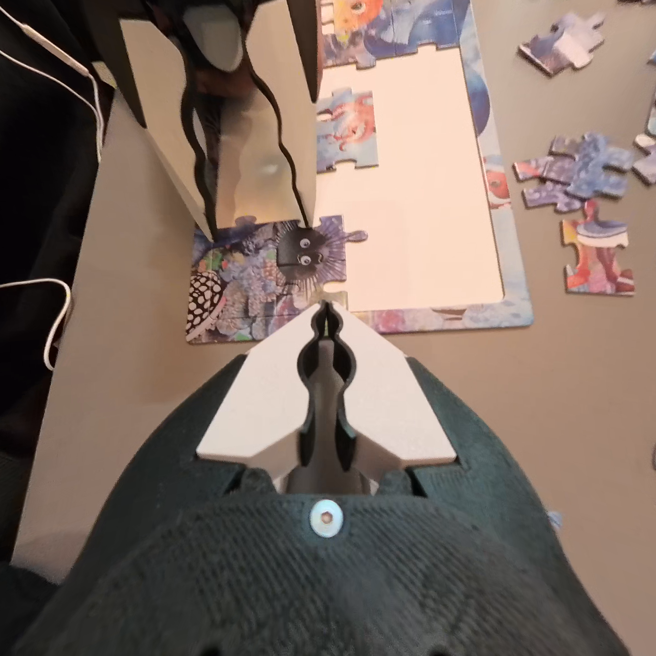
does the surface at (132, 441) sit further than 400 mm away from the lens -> No.
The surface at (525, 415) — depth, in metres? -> Approximately 0.150 m.
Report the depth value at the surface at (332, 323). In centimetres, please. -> Approximately 12.4 cm.
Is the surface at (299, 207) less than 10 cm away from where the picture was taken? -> No.
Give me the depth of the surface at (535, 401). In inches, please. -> Approximately 6.0 in.
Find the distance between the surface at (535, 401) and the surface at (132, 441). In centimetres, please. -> Approximately 24.0 cm.
